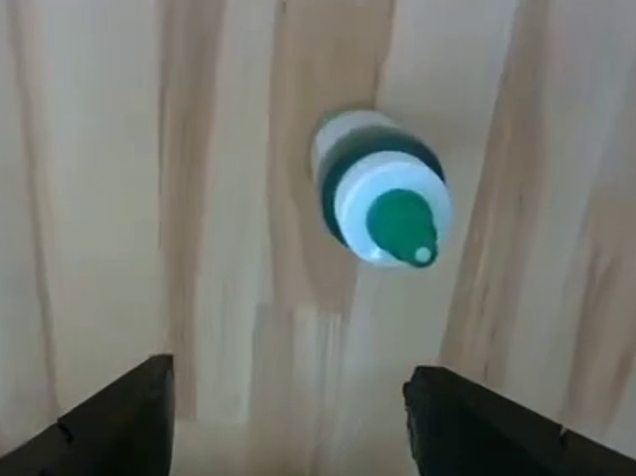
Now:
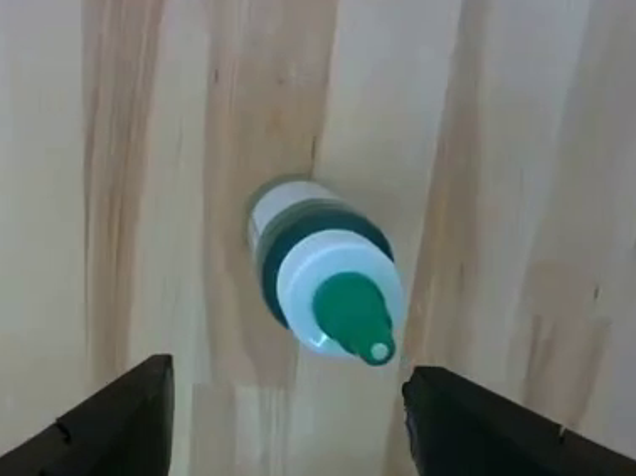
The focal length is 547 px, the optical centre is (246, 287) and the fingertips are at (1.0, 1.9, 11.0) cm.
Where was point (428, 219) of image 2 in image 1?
[490, 146]
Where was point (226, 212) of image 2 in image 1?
[290, 140]
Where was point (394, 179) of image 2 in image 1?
[456, 106]
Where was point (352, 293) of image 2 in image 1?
[402, 207]
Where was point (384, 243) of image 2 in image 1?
[435, 163]
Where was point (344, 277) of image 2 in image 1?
[395, 193]
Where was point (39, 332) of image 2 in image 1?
[118, 251]
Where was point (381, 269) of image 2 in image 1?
[429, 186]
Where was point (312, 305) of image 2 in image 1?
[365, 220]
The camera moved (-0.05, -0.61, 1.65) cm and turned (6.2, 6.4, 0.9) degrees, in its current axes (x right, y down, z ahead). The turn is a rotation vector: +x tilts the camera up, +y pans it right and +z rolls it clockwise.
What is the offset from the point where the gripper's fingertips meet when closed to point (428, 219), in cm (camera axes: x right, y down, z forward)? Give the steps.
In image 1: (490, 146)
Lens distortion: small, but the shift is too small to rely on once the turn is undone
Depth ~ 21.4 cm
Right of the camera = (x - centre x) * depth / focal length = (428 - 246) * 21.4 / 547 = 7.1 cm
Down from the camera = (y - centre y) * depth / focal length = (219 - 287) * 21.4 / 547 = -2.7 cm
From the fingertips = (right, down, depth) - fingertips = (7.1, -2.7, 21.4) - (1.0, 1.9, 11.0) = (6.1, -4.6, 10.4) cm
Between the fingers? no
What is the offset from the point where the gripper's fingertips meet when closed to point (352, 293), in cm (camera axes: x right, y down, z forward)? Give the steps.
In image 1: (402, 207)
Lens distortion: small
With the camera's turn undone = (402, 207) rotated by (-6.2, -6.4, -0.9) degrees = (336, 266)
Parallax in y = 266 - 293 = -27 px
Pixels from centre = 266 - 287 = -21 px
Depth = (focal length * move down - pixels from centre * move ahead) / parallax = (547 * (-0.61) - (-21) * 1.65) / (-27) = (-333.67 - (-34.65)) / (-27) = -299.02 / (-27) = 11.1 cm
Right of the camera = (x - centre x) * depth / focal length = (352 - 246) * 11.1 / 547 = 2.2 cm
Down from the camera = (y - centre y) * depth / focal length = (293 - 287) * 11.1 / 547 = 0.1 cm
From the fingertips = (right, down, depth) - fingertips = (2.2, 0.1, 11.1) - (1.0, 1.9, 11.0) = (1.2, -1.8, 0.1) cm
Between the fingers? maybe
